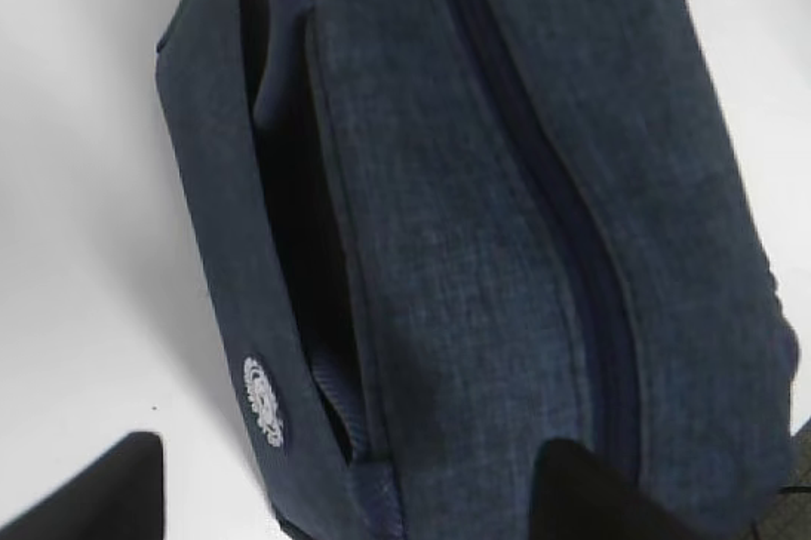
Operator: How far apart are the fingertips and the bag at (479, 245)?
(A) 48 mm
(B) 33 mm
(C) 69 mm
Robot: A
